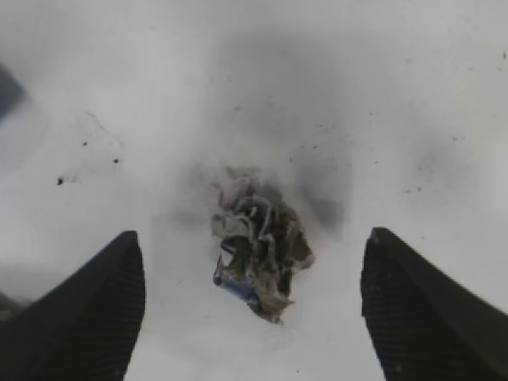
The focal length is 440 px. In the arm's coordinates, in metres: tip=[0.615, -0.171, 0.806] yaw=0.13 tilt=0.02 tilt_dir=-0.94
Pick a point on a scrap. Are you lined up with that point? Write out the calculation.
Scrap: pixel (257, 253)
Spot straight below the gripper: (251, 241)
Gap right in the image ≈ 0.002 m
Gap up in the image ≈ -0.002 m
Image right, in the arm's axes = (cos(yaw), sin(yaw)) = (cos(0.13), sin(0.13)) = (0.992, 0.130)
Image up, in the arm's axes = (-sin(yaw), cos(yaw)) = (-0.130, 0.992)
Move = gap right × image right + gap up × image up = 0.002 × (0.992, 0.130) + (-0.002) × (-0.130, 0.992) = (0.002, -0.002) m
Target = tip + move = (0.615, -0.171) + (0.002, -0.002) = (0.617, -0.173) m
Length of the move = √(0.002² + (-0.002)²) = 0.003 m
Lined up (within 0.02 m)? 0.003 < 0.02, so yes
